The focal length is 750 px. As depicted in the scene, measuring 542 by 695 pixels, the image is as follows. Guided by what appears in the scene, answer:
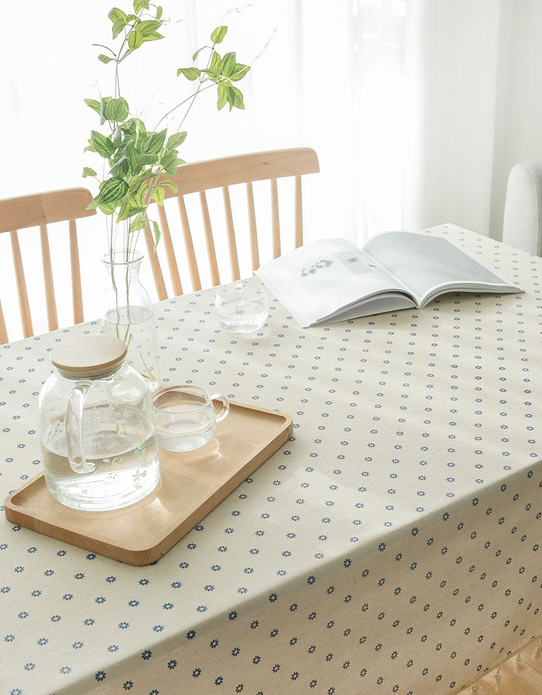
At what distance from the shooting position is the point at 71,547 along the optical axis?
0.77 meters

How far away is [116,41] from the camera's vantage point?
2.16 m

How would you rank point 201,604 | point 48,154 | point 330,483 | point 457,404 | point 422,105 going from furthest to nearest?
point 422,105
point 48,154
point 457,404
point 330,483
point 201,604

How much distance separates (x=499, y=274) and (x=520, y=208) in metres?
0.96

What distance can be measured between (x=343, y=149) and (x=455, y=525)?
2.04 meters

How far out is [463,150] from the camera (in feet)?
9.67

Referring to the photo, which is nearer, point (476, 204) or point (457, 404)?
point (457, 404)

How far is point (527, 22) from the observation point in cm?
294

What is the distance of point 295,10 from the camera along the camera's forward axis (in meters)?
2.38

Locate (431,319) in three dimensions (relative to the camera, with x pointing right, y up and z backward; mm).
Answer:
(273, 47, -1266)

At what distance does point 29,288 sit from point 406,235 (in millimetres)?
1236

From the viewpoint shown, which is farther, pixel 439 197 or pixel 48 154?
pixel 439 197

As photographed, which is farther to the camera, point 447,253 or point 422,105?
point 422,105

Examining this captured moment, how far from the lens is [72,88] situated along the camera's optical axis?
2094 mm

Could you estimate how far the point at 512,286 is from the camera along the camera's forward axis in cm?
134

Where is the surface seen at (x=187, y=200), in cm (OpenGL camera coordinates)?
(-29, 51, -259)

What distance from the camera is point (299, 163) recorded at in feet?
5.50

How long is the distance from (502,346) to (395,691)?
56 centimetres

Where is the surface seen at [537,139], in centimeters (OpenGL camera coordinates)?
(110, 86, -309)

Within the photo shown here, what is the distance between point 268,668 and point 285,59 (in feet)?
6.96

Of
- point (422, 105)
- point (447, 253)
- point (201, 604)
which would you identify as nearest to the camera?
point (201, 604)

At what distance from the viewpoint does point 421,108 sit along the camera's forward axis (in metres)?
2.74

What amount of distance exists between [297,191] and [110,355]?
106 centimetres
